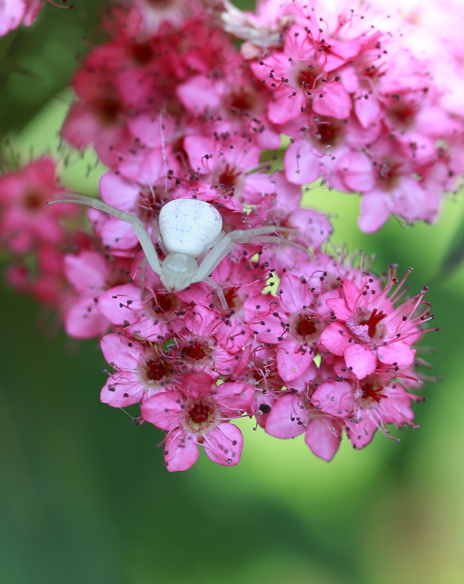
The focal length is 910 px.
what length is the white crab spider @ column 187, row 239
[mm]
=> 17 millimetres
The white crab spider @ column 187, row 239 and the pink flower @ column 373, row 325: distance in mm?
=> 14 millimetres
